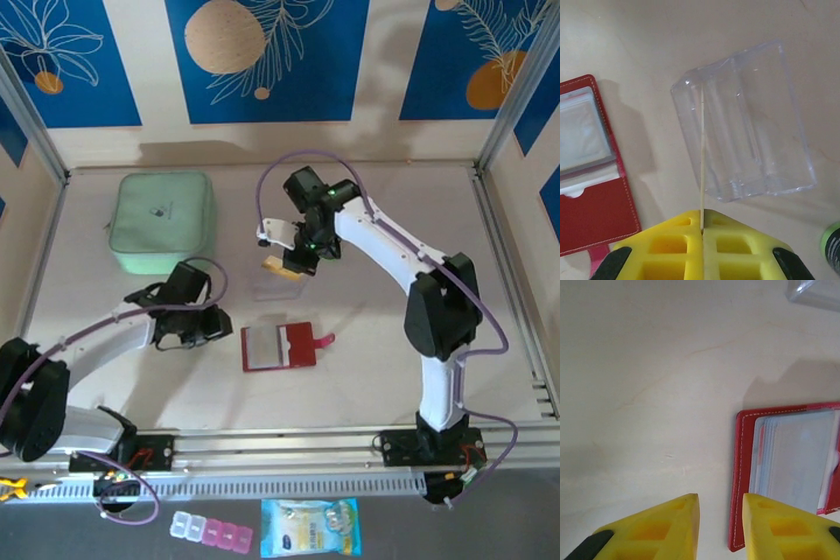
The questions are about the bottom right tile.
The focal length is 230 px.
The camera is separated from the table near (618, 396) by 11.1 centimetres.
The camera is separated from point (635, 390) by 11.3 centimetres.
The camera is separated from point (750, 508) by 7.5 centimetres.
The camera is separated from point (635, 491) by 12.7 centimetres.
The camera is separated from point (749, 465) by 14.4 centimetres.
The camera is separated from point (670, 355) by 11.5 centimetres.
